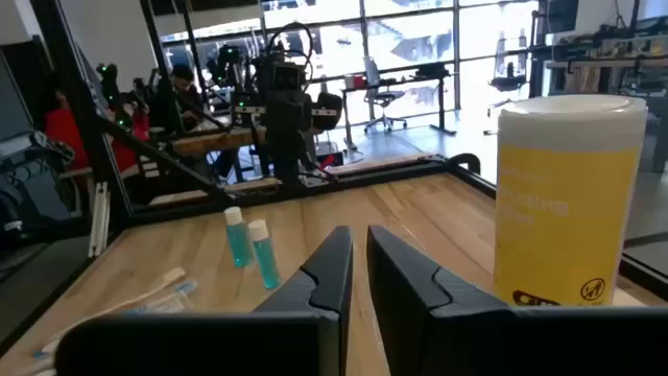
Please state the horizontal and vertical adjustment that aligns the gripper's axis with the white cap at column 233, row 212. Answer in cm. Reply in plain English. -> It's 15.8 cm to the left and 15.9 cm down.
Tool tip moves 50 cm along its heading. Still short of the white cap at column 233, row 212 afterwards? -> No.
